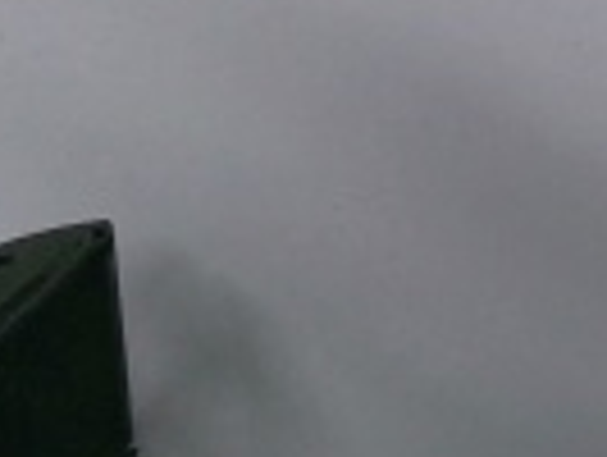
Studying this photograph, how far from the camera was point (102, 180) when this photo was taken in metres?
0.140

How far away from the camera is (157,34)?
0.147m

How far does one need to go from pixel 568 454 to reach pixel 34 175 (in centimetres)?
8.0

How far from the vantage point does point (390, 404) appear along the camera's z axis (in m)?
0.119

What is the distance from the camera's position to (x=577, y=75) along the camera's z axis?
0.133 meters

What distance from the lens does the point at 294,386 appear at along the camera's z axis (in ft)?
0.407

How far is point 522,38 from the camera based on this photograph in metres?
0.137

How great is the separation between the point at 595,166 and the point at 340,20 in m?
0.043

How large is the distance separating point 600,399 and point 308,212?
1.76 inches

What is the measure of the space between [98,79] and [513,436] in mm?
76

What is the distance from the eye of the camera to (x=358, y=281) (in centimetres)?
12.7

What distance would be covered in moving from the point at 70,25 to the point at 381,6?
1.76 inches

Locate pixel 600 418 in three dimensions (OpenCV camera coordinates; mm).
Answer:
(35, 22, 113)

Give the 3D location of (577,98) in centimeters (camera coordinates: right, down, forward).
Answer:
(3.8, -1.8, 13.2)

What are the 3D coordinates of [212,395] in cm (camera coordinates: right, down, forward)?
(-1.0, 2.0, 12.6)

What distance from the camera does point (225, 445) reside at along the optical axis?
124 millimetres

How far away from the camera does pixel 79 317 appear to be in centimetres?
8.7

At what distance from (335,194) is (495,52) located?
0.031 metres
